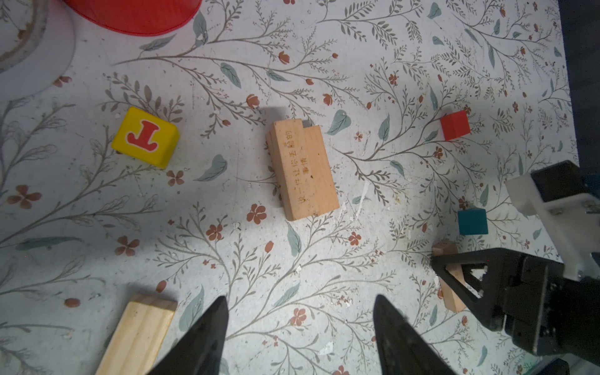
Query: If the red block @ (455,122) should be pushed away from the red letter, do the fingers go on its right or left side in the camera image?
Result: Left
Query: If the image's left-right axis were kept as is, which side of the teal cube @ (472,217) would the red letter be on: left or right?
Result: Left
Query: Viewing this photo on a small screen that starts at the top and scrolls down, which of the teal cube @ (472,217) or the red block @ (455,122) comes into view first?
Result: The red block
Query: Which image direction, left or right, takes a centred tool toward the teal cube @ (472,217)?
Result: Right
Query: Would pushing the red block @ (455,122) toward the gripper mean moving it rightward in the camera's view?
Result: No
